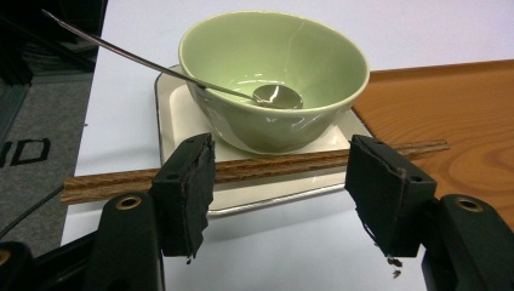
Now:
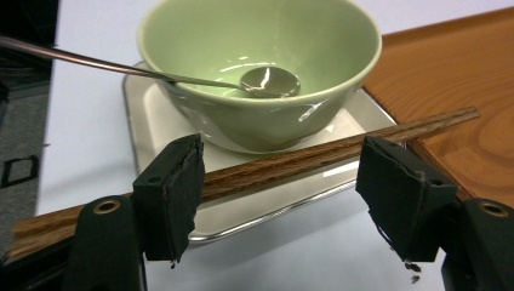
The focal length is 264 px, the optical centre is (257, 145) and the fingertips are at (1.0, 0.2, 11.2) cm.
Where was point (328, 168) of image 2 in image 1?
[315, 172]
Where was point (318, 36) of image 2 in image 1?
[322, 66]
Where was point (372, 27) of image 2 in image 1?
[364, 62]
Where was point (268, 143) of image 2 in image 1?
[269, 145]
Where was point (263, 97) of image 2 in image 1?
[272, 108]
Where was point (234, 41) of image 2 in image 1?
[253, 60]
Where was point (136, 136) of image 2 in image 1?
[162, 127]
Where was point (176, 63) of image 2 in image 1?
[204, 71]
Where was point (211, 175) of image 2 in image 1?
[220, 164]
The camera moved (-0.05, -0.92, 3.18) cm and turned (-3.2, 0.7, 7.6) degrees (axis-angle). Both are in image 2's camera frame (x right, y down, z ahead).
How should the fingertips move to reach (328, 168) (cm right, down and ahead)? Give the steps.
Same point in image 1: (315, 172)
Lens distortion: small
Without the rotation = (315, 172) rotated by (3.2, -0.7, -7.6) degrees = (314, 150)
Shift in y = 150 - 168 = -18 px
Pixels from centre = 150 - 145 = 5 px
Depth = (focal length * move down - pixels from centre * move ahead) / shift = (264 * (-0.92) - 5 * 3.18) / (-18) = (-242.88 - 15.9) / (-18) = -258.78 / (-18) = 14.4 cm
Right of the camera = (x - centre x) * depth / focal length = (328 - 257) * 14.4 / 264 = 3.9 cm
Down from the camera = (y - centre y) * depth / focal length = (168 - 145) * 14.4 / 264 = 1.3 cm
From the fingertips = (right, down, depth) - fingertips = (3.9, 1.3, 14.4) - (1.0, 0.2, 11.2) = (2.9, 1.1, 3.2) cm
Is that point where the fingertips would close? no
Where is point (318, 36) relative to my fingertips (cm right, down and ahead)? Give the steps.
Same point in image 1: (322, 66)
Lens distortion: small
Without the rotation = (322, 66) rotated by (3.2, -0.7, -7.6) degrees = (308, 42)
Shift in x = 308 - 318 = -10 px
Pixels from centre = 308 - 257 = 51 px
Depth = (focal length * move right - pixels from centre * move ahead) / shift = (264 * (-0.05) - 51 * 3.18) / (-10) = (-13.2 - 162.18) / (-10) = -175.38 / (-10) = 17.5 cm
Right of the camera = (x - centre x) * depth / focal length = (318 - 257) * 17.5 / 264 = 4.0 cm
Down from the camera = (y - centre y) * depth / focal length = (36 - 145) * 17.5 / 264 = -7.2 cm
From the fingertips = (right, down, depth) - fingertips = (4.0, -7.2, 17.5) - (1.0, 0.2, 11.2) = (3.0, -7.4, 6.3) cm
Is that point where the fingertips would close? no
